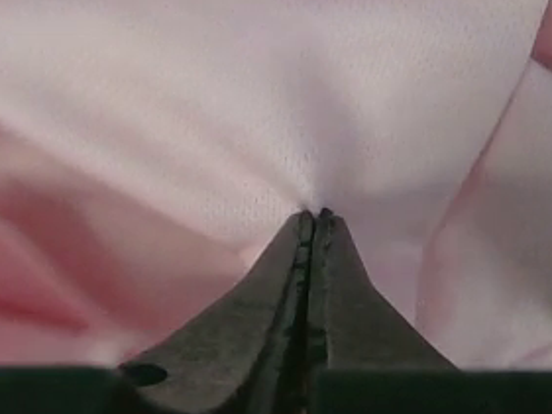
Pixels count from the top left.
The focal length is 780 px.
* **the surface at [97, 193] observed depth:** 0.177 meters
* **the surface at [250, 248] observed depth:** 0.164 meters
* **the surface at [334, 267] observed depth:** 0.112 meters
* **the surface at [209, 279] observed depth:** 0.182 meters
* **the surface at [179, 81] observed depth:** 0.148 meters
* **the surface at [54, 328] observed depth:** 0.184 meters
